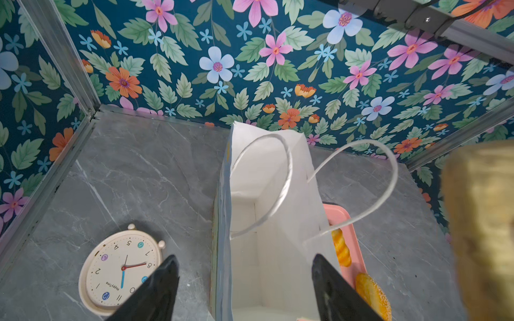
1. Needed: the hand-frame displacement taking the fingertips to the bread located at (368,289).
right: 26.9 cm; down: 31.8 cm; forward: 16.8 cm
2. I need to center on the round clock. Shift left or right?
left
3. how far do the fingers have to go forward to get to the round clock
about 16.1 cm
